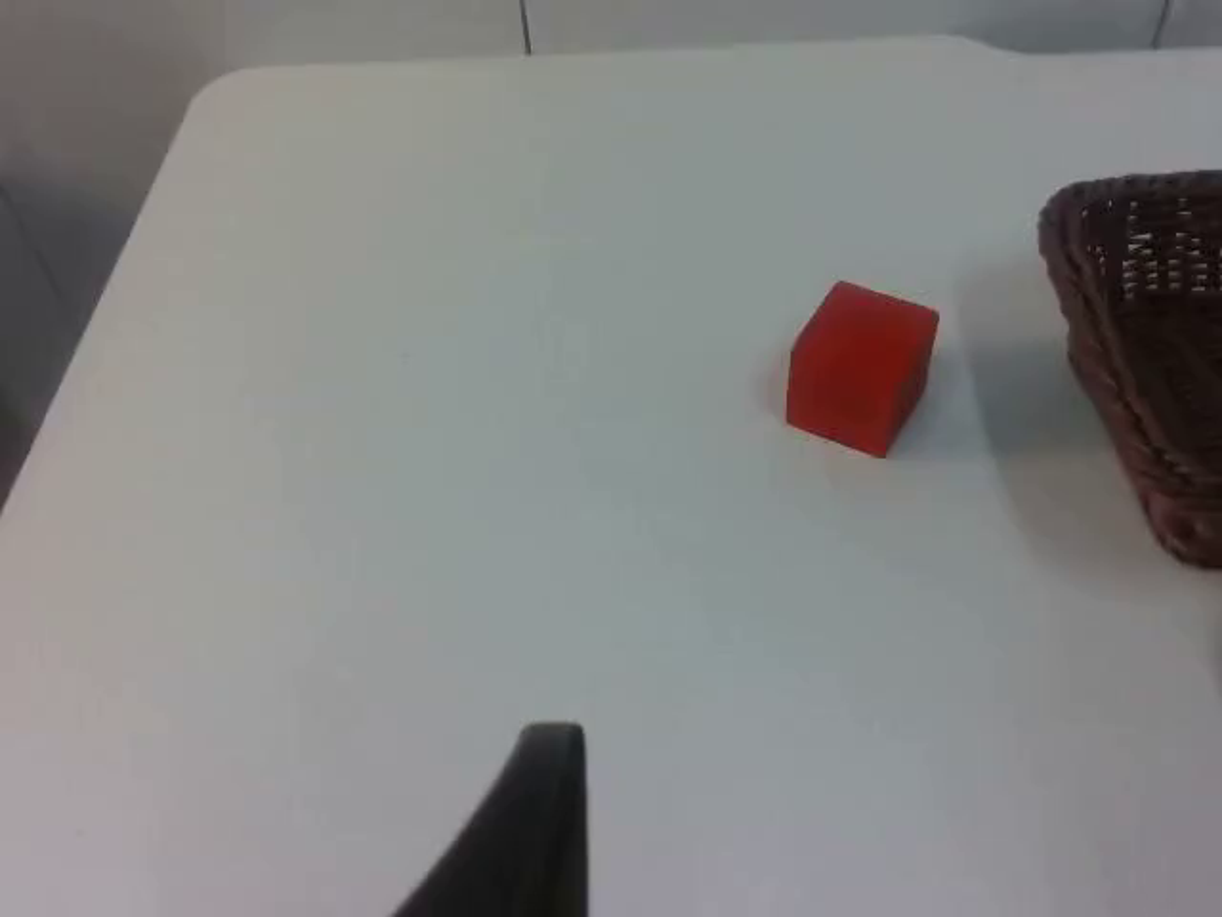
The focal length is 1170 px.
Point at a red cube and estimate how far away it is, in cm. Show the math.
Location: (862, 369)
Opposite edges: (834, 441), (883, 292)
Size in pixels = sqrt((883 - 834)^2 + (441 - 292)^2) = 157 px
Actual size ≈ 6.9 cm
Distance from the camera = focal length * actual size / size in pixels = 1170 * 6.9 / 157 = 51.4 cm
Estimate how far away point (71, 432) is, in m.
0.559
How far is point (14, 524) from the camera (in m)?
0.524
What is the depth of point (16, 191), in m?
0.842
